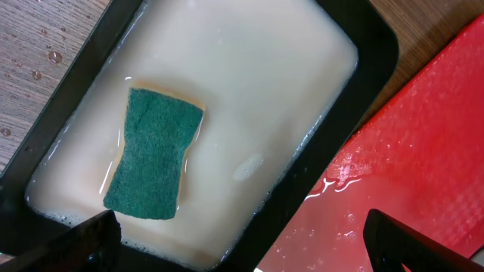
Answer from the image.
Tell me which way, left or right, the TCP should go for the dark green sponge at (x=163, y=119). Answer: Left, I think.
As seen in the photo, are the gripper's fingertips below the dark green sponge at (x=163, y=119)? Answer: Yes.
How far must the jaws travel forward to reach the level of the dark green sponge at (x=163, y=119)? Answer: Still 8.4 cm.
